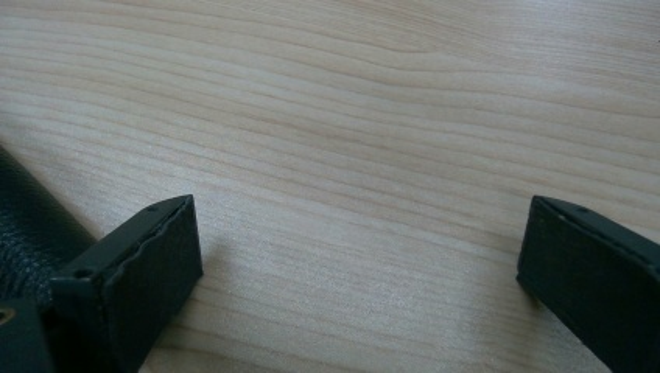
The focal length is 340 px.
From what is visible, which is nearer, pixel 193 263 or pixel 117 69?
pixel 193 263

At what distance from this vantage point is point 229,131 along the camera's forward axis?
0.117 m

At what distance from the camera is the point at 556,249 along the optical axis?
7.3 centimetres

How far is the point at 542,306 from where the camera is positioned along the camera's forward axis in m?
0.090

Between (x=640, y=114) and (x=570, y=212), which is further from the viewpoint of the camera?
(x=640, y=114)

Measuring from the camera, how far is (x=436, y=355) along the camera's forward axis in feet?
0.280

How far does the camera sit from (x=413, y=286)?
93mm

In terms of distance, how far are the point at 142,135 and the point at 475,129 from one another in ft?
0.379

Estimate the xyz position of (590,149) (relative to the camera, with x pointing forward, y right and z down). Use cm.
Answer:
(11.3, 8.8, -1.2)

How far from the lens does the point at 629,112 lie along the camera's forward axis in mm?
120

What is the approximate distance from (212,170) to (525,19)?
14.2 cm

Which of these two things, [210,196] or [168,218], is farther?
[210,196]

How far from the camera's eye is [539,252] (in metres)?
0.078

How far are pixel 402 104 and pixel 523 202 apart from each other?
0.052 meters

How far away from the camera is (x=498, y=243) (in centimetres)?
9.9

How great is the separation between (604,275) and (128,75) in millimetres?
157

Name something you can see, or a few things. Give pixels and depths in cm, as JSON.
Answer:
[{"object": "case", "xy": [24, 226], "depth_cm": 8.6}]

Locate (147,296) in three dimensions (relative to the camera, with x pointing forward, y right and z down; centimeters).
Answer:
(6.2, -3.4, 2.0)
